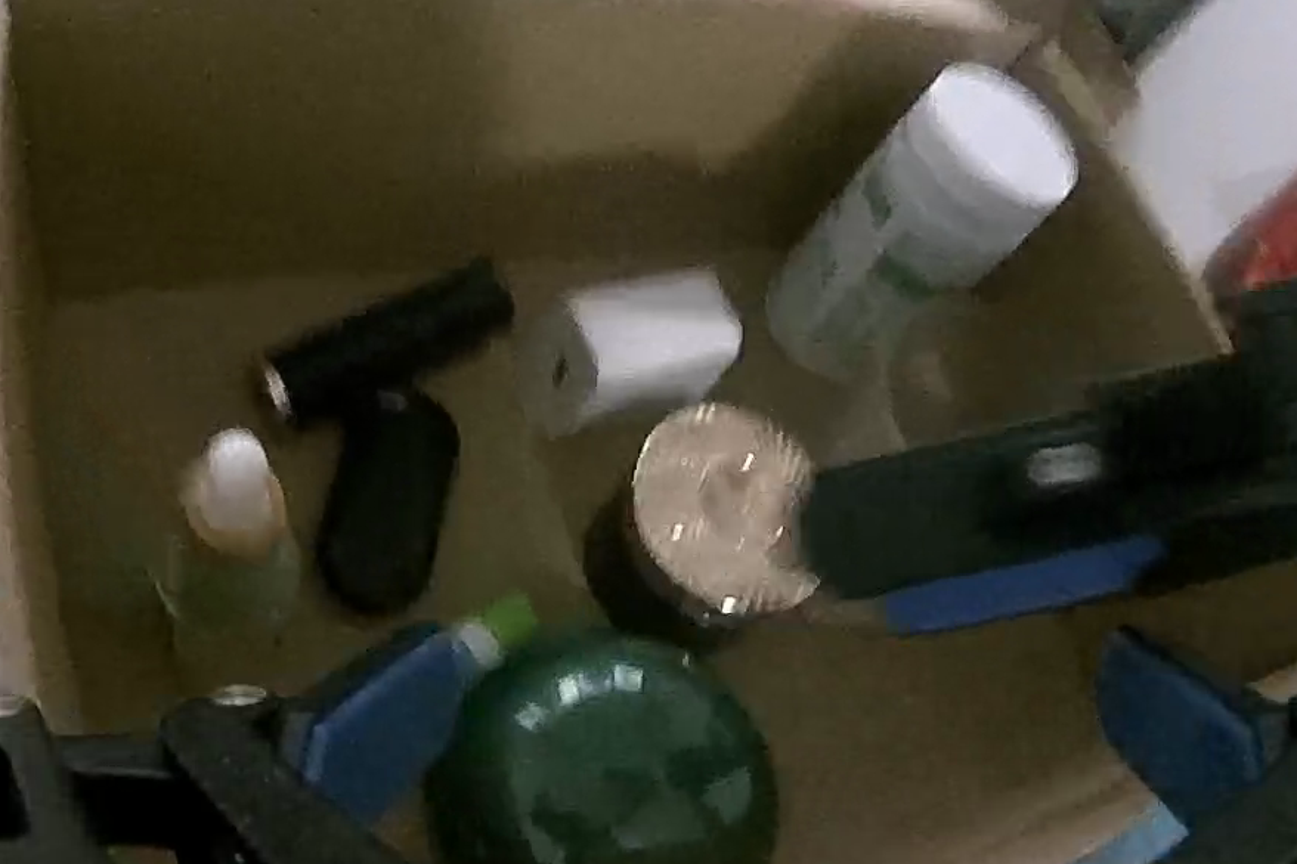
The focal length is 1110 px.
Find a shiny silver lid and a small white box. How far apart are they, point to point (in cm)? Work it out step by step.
Shiny silver lid: at (726, 502), depth ≈ 29.8 cm
Small white box: at (644, 340), depth ≈ 31.2 cm
Gap across the image ≈ 5.0 cm
Depth gap = 31.2 − 29.8 = 1.4 cm
Straight-line distance = √(gap across the image² + depth gap²) = √(5.0² + 1.4²) = 5.2 cm
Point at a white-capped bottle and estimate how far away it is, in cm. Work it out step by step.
Location: (918, 214)
Opposite edges: (854, 176), (975, 284)
Size in pixels = √((975 − 854)² + (284 − 176)²) = 162 px
Real size ≈ 5.3 cm
Distance from the camera = focal length × real size ÷ size in pixels = 1110 × 5.3 ÷ 162 = 36.3 cm
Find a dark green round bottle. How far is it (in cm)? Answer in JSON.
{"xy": [607, 790], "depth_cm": 23.1}
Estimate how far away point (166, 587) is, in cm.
25.6
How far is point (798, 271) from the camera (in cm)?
39.4
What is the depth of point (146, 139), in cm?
24.4
